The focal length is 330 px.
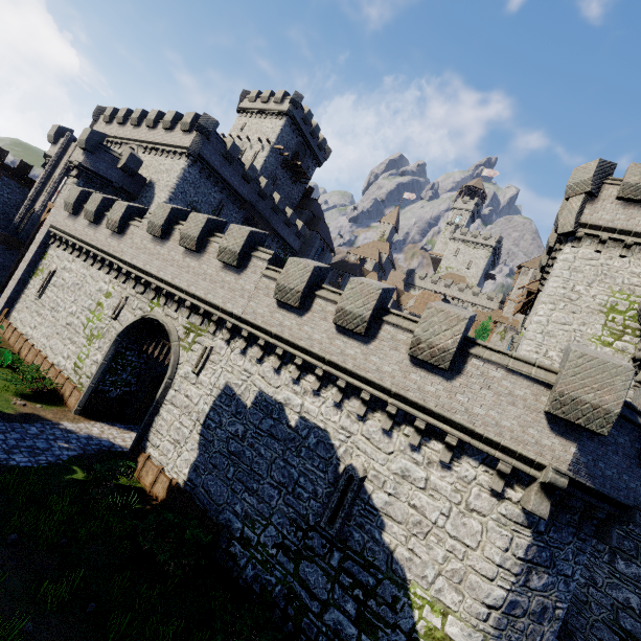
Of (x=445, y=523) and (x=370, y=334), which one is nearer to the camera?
(x=445, y=523)

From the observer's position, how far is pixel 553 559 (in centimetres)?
930

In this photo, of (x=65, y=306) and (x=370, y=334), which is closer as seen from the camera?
(x=370, y=334)

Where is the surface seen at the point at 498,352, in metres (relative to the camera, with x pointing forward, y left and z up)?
(10.12, -5.43, -0.99)

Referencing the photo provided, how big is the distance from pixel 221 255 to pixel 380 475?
37.7ft

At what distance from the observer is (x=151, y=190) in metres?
32.4

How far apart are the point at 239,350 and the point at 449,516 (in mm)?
9907

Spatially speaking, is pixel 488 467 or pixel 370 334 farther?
pixel 370 334

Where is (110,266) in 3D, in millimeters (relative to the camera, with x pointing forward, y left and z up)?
(20472, 12720, 3286)

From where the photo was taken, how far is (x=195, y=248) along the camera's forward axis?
1669 cm

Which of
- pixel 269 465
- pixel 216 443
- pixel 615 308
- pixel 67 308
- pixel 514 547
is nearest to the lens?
pixel 514 547

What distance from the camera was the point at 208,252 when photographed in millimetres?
16652

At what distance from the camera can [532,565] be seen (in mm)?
9090

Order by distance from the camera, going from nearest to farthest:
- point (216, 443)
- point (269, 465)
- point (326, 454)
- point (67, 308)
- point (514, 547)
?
point (514, 547)
point (326, 454)
point (269, 465)
point (216, 443)
point (67, 308)

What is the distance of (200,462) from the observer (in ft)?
45.6

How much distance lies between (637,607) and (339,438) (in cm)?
1118

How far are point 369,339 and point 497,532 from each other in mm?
6685

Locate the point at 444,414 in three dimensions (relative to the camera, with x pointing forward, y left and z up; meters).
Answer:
(10.11, -3.80, -2.87)

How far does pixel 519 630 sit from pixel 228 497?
9.95 metres

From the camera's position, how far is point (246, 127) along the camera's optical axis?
49.2 metres

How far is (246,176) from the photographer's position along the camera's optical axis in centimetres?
3609

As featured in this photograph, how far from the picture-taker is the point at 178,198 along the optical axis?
3167 centimetres

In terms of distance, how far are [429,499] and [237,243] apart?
1251cm
